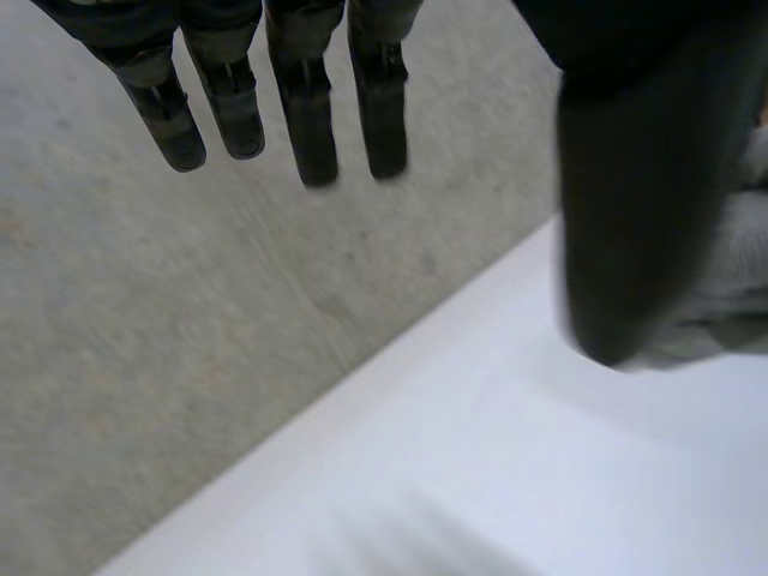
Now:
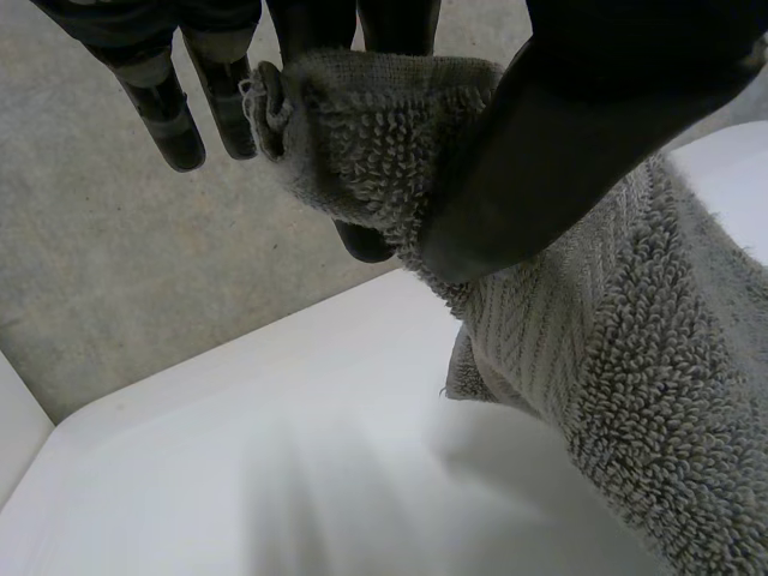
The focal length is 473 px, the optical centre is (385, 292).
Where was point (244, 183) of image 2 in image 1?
[143, 351]
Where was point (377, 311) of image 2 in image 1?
[304, 448]
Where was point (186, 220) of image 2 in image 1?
[87, 405]
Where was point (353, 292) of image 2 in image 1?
[283, 432]
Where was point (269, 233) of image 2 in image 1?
[180, 395]
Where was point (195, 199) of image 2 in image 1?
[93, 381]
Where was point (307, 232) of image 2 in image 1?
[221, 383]
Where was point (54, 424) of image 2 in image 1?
out of view
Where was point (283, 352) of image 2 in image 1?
[210, 522]
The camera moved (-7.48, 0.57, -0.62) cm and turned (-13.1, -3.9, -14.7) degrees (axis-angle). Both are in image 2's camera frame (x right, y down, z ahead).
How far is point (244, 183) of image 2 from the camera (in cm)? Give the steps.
In image 1: (143, 351)
Lens distortion: small
Without the rotation = (143, 351) rotated by (13.1, 3.9, 14.7) degrees = (186, 185)
Parallax in x = 186 - 244 = -58 px
Pixels from centre = 186 - 385 = -199 px
Depth = (focal length × move right - pixels from centre × move ahead) / parallax = (473 × (-7.48) - (-199) × (-0.62)) / (-58) = (-3538.04 - 123.38) / (-58) = -3661.42 / (-58) = 63.1 cm
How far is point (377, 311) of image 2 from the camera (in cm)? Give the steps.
In image 1: (304, 448)
Lens distortion: small
Without the rotation = (304, 448) rotated by (13.1, 3.9, 14.7) degrees = (318, 315)
Parallax in x = 318 - 377 = -59 px
Pixels from centre = 318 - 385 = -67 px
Depth = (focal length × move right - pixels from centre × move ahead) / parallax = (473 × (-7.48) - (-67) × (-0.62)) / (-59) = (-3538.04 - 41.54) / (-59) = -3579.58 / (-59) = 60.7 cm
